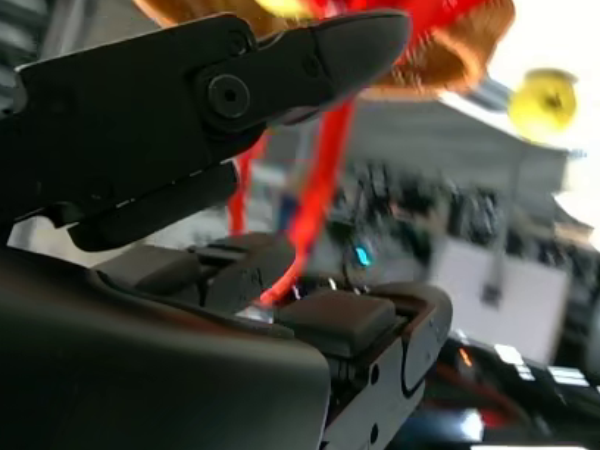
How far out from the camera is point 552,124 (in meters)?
0.480

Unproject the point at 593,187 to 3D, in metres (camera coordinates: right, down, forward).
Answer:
(0.262, -0.033, 0.505)

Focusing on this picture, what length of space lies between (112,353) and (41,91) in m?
0.038

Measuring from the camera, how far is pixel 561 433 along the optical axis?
483.8cm

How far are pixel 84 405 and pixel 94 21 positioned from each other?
366.4 centimetres

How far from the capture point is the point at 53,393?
2.57 inches

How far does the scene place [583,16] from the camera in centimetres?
38.9

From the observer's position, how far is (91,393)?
68mm

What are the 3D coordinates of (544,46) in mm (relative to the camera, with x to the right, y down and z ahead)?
(197, -144, 449)

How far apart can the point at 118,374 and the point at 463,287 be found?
5.751 feet

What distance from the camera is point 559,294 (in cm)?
160.5

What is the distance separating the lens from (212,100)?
95 millimetres

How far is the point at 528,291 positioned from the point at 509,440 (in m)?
3.575

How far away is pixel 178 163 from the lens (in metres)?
0.095

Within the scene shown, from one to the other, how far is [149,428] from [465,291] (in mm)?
1739

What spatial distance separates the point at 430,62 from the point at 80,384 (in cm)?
27.4

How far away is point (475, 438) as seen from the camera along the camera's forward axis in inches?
179.20

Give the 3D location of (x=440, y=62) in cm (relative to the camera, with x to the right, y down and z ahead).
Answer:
(7.4, -8.6, 29.8)
